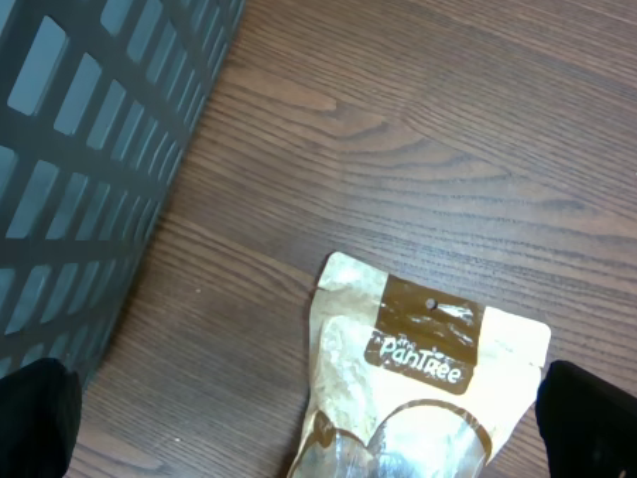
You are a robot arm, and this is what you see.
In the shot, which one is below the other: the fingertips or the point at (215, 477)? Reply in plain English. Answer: The point at (215, 477) appears below the fingertips in the shot.
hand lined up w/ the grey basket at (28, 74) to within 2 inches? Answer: no
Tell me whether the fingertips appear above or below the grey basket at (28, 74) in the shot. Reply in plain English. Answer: In the shot, the fingertips are below the grey basket at (28, 74).
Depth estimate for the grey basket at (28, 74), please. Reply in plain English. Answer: The grey basket at (28, 74) sits about 4.8 inches away.
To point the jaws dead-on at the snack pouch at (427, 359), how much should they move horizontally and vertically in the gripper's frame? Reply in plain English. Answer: Aligning the claw with the snack pouch at (427, 359) in gripper coordinates takes 3.5 inches right and 5.5 inches down.
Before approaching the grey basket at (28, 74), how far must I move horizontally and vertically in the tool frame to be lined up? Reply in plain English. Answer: The alignment correction needed for the grey basket at (28, 74) in the gripper's own frame is 2.8 inches left and 2.1 inches up.
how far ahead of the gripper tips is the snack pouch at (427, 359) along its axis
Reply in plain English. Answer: About 6.3 inches, forward only.
